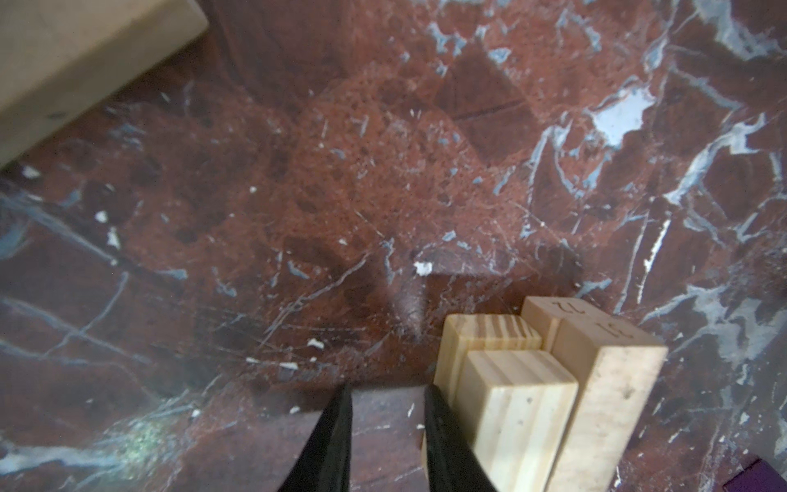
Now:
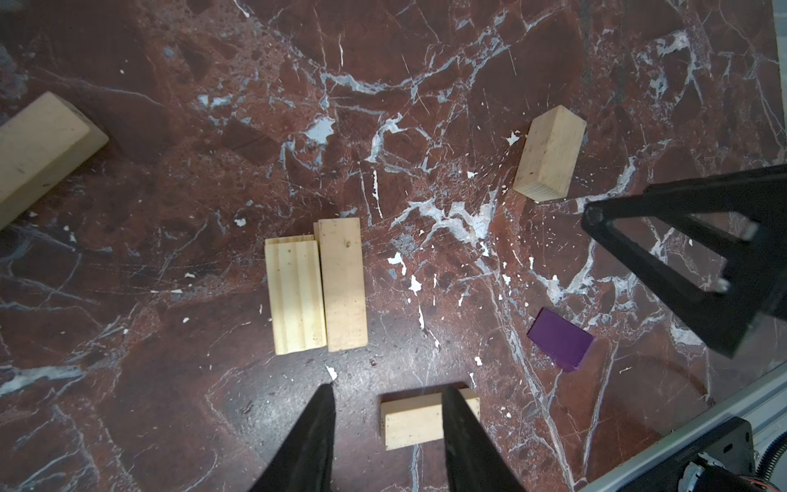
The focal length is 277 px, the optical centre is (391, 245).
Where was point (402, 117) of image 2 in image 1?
[763, 124]
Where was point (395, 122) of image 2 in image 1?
[747, 132]
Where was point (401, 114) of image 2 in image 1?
[765, 117]
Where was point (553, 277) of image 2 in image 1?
out of view
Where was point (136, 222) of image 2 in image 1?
[239, 230]
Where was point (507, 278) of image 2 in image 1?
[745, 417]
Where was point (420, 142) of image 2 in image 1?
[762, 183]
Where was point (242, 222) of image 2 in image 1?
[427, 268]
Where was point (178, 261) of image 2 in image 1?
[302, 318]
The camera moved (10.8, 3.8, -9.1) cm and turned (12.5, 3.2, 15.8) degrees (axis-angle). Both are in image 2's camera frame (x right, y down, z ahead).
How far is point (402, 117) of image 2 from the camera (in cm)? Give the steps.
In image 1: (763, 124)
Lens distortion: small, but non-square pixels can throw off triangulation
Estimated depth ≈ 20.7 cm
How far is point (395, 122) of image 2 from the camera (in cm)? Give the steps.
In image 1: (747, 132)
Lens distortion: small, but non-square pixels can throw off triangulation
Estimated depth ≈ 20.6 cm
